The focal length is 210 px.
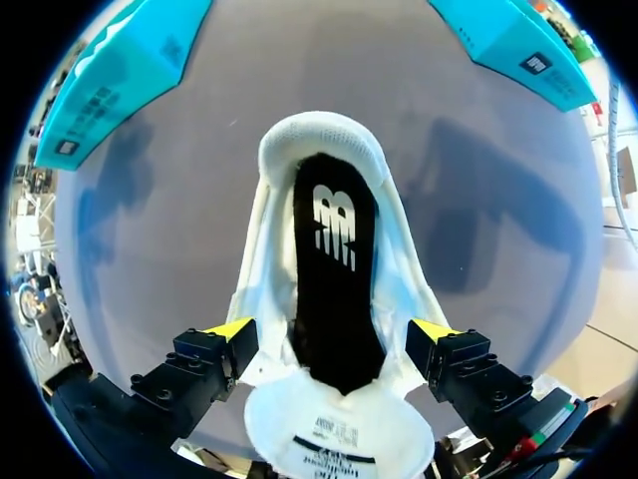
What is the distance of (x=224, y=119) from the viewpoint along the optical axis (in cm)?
16.5

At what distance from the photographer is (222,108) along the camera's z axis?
163 millimetres

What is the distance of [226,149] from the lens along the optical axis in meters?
0.17

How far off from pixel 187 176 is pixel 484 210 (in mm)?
320

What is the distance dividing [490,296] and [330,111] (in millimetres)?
275

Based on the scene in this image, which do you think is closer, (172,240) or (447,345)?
(447,345)

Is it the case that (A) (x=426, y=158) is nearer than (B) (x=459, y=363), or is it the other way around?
(B) (x=459, y=363)

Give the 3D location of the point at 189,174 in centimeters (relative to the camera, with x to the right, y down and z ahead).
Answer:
(-14.6, -7.3, 17.0)

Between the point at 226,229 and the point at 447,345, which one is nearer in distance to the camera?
the point at 447,345

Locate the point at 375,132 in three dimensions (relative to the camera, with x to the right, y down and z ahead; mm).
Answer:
(40, -106, 174)

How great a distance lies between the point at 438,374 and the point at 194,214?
0.745 feet

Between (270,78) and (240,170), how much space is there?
108 millimetres

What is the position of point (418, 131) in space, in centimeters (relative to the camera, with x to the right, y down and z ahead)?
(8.5, -11.4, 17.5)

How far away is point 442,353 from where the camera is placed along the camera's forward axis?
0.07 m

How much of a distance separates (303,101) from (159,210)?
19.3cm

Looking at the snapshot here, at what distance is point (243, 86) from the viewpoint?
0.529 ft

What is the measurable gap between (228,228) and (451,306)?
242 mm

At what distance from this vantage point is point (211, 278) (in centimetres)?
18.3

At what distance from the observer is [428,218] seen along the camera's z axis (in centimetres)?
18.5

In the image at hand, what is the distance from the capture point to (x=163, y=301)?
18.3 centimetres

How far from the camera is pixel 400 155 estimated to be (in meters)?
0.18
